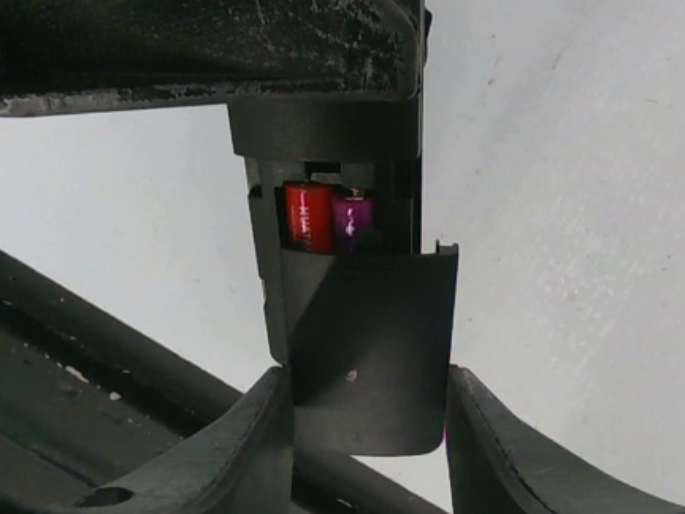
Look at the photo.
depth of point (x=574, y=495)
Around 70 millimetres
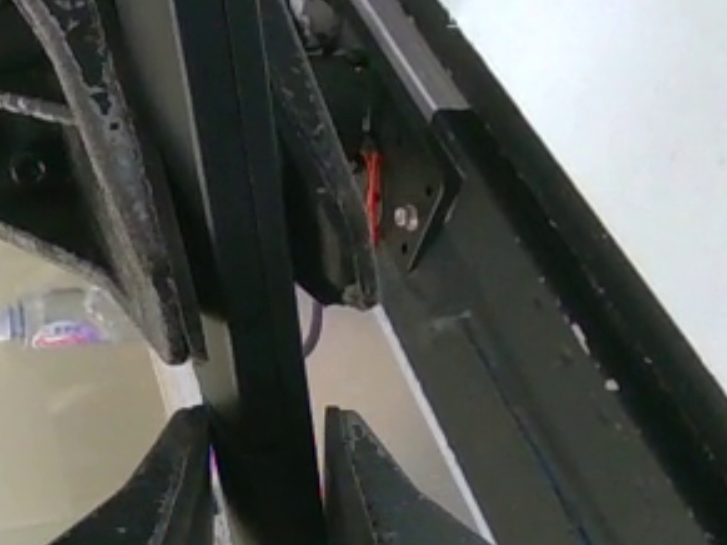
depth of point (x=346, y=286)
Around 118 millimetres
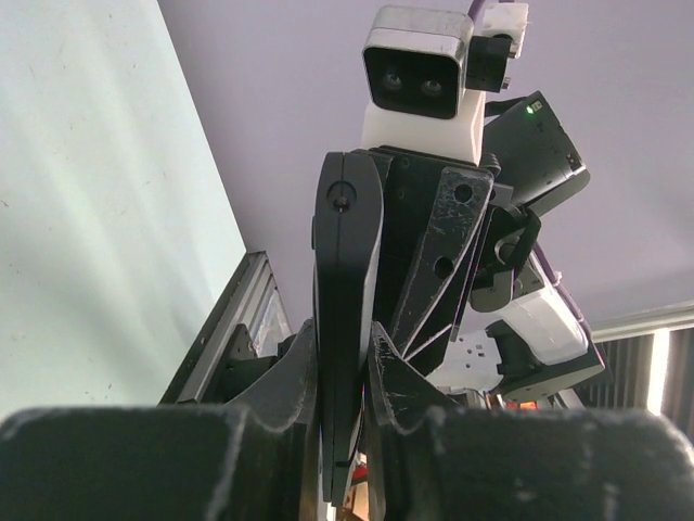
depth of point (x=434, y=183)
Around 197 millimetres
